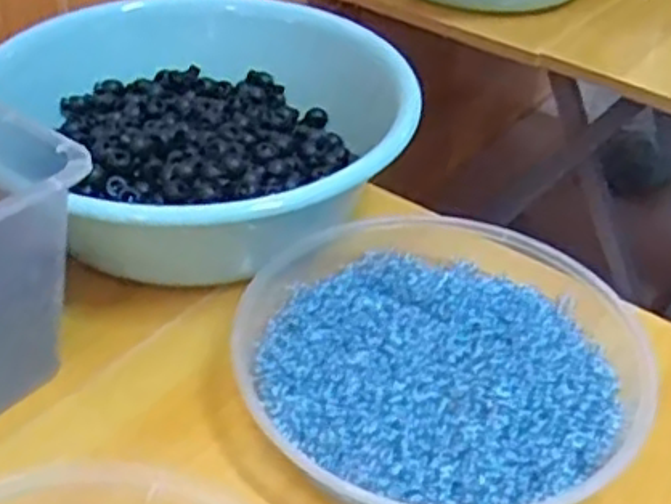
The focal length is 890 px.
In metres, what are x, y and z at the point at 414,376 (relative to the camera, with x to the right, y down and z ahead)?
(0.045, 0.070, 0.507)

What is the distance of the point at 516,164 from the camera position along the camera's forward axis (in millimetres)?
1663

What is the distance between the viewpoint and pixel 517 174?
167.7 centimetres

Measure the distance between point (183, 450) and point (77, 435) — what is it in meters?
0.058

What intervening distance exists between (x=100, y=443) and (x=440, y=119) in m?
1.215

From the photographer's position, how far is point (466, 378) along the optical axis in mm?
512

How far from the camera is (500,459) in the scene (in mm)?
468

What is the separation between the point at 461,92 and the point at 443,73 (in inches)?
2.15

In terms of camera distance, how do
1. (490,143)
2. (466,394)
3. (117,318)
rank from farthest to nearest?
(490,143)
(117,318)
(466,394)

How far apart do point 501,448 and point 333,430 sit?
0.089 metres

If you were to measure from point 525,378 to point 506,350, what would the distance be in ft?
0.073

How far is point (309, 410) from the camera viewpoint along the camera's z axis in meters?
0.481

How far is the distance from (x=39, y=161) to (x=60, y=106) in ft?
0.708

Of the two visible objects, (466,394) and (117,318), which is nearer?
(466,394)

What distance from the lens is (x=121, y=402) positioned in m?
0.505

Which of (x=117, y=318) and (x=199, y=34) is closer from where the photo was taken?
(x=117, y=318)

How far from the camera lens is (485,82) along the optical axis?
1508 mm

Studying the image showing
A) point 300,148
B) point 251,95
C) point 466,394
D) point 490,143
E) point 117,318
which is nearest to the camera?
point 466,394

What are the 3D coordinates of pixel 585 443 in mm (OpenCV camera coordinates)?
(129, 99, 472)

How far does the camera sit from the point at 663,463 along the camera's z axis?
50.0cm

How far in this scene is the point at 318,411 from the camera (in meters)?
0.481

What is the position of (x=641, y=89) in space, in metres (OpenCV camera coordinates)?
(0.280, -0.150, 0.822)

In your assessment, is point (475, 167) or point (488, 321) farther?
point (475, 167)
